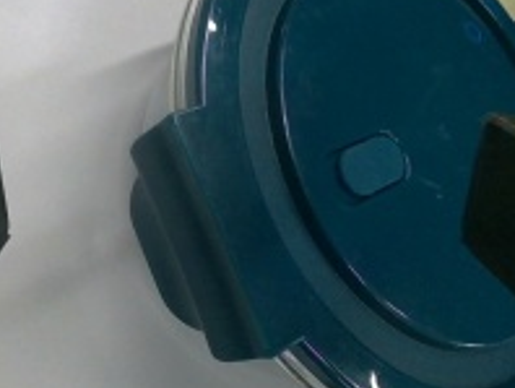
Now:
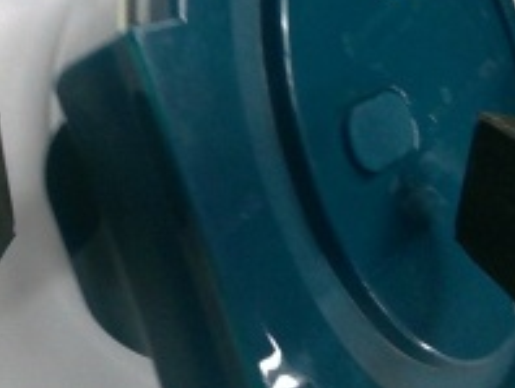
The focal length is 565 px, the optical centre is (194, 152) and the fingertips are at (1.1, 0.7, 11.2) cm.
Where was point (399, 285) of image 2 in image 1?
[393, 278]
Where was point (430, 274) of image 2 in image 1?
[426, 272]
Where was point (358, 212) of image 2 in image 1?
[352, 225]
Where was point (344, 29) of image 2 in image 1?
[337, 94]
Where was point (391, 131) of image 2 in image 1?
[382, 165]
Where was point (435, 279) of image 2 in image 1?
[431, 277]
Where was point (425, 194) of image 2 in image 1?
[420, 211]
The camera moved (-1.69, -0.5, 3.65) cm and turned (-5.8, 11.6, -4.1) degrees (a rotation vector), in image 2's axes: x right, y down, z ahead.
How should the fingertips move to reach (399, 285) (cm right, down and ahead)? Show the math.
Match in image 1: (393, 278)
Lens distortion: small
Corrected for the turn = (393, 278) rotated by (5.8, -11.6, 4.1) degrees = (262, 224)
Disparity in x = 262 - 399 = -137 px
Pixels from centre = 262 - 194 = 68 px
Depth = (focal length * move right - pixels from centre * move ahead) / disparity = (565 * (-1.69) - 68 * 3.65) / (-137) = (-954.85 - 248.2) / (-137) = -1203.05 / (-137) = 8.8 cm
Right of the camera = (x - centre x) * depth / focal length = (399 - 194) * 8.8 / 565 = 3.2 cm
Down from the camera = (y - centre y) * depth / focal length = (285 - 152) * 8.8 / 565 = 2.1 cm
From the fingertips = (right, down, depth) - fingertips = (3.2, 2.1, 8.8) - (1.1, 0.7, 11.2) = (2.1, 1.4, -2.4) cm
If I closed now, would that point be between the fingertips? maybe
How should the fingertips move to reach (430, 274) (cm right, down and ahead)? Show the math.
Match in image 1: (426, 272)
Lens distortion: small
Corrected for the turn = (426, 272) rotated by (5.8, -11.6, 4.1) degrees = (292, 219)
Disparity in x = 292 - 430 = -138 px
Pixels from centre = 292 - 194 = 98 px
Depth = (focal length * move right - pixels from centre * move ahead) / disparity = (565 * (-1.69) - 98 * 3.65) / (-138) = (-954.85 - 357.7) / (-138) = -1312.55 / (-138) = 9.5 cm
Right of the camera = (x - centre x) * depth / focal length = (430 - 194) * 9.5 / 565 = 4.0 cm
Down from the camera = (y - centre y) * depth / focal length = (274 - 152) * 9.5 / 565 = 2.1 cm
From the fingertips = (right, down, depth) - fingertips = (4.0, 2.1, 9.5) - (1.1, 0.7, 11.2) = (2.9, 1.4, -1.7) cm
If I closed now, would that point be between the fingertips? maybe
